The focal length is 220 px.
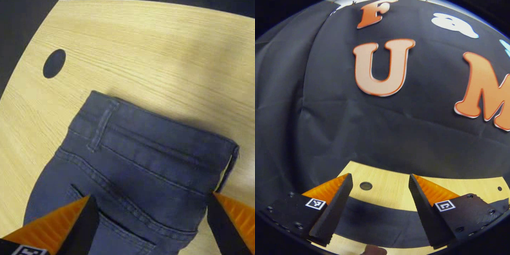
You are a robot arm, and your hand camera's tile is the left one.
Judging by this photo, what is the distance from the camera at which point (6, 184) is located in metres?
0.361

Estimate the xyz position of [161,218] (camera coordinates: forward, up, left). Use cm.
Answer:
(18.3, -9.6, -2.9)

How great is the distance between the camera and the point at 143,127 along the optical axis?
0.699 feet

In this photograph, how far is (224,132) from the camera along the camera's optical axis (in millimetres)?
190

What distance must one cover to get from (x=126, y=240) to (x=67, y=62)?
300mm

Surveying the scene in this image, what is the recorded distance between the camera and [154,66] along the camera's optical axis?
24.3cm

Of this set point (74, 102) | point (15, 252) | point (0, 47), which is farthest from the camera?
point (0, 47)

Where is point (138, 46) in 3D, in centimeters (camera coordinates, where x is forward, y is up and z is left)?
(26.1, 11.9, -1.3)

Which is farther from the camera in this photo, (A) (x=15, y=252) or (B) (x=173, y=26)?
(B) (x=173, y=26)

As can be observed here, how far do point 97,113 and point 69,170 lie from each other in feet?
0.269

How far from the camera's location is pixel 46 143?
1.023 feet

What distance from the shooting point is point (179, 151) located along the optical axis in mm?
191

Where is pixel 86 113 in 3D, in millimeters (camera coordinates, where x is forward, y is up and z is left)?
(245, 18, 48)

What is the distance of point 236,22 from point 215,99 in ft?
0.375

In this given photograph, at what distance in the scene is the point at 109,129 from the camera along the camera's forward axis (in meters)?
0.229

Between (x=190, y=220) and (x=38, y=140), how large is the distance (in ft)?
0.848

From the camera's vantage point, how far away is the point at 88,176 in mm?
229

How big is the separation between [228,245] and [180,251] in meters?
0.113

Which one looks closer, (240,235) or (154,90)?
(240,235)

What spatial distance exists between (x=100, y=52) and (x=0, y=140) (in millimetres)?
296

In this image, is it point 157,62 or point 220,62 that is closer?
point 220,62

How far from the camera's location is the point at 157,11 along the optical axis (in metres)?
0.259

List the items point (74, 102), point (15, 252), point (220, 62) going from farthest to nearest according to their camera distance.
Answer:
point (74, 102), point (220, 62), point (15, 252)
